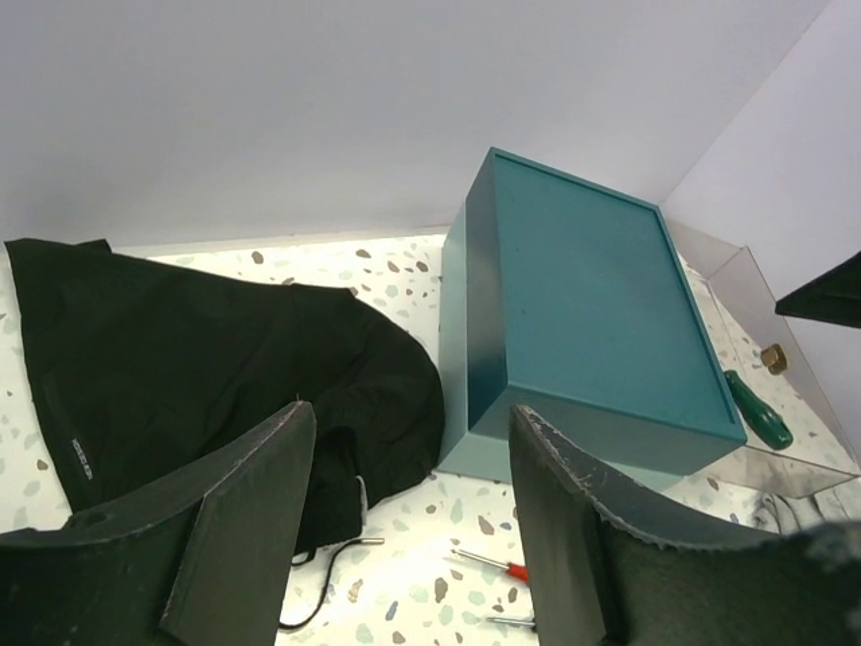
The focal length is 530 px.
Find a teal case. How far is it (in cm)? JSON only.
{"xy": [592, 296], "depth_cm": 50.0}
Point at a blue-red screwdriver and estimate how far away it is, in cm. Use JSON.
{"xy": [491, 563], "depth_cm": 47.4}
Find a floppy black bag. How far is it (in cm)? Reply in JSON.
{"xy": [202, 364], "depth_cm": 45.1}
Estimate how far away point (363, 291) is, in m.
0.621
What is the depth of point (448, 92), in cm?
58.9
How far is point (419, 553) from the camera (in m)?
0.457
